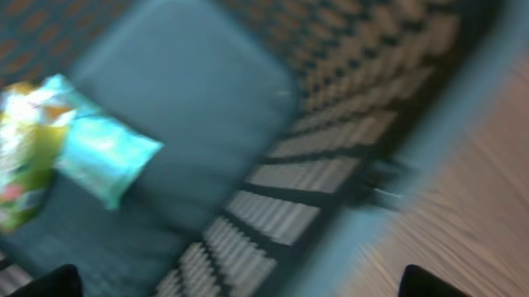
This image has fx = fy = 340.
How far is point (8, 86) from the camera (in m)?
0.310
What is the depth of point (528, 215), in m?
0.459
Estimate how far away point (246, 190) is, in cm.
33.8
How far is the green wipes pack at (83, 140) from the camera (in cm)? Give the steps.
Physical size ≈ 7.8 cm
Edge pixels: (60, 173), (104, 112)
Size in pixels = √((104 - 60)² + (173 - 112)²) = 75 px
Depth = focal length × physical size / size in pixels = 340 × 7.8 / 75 = 35.4 cm
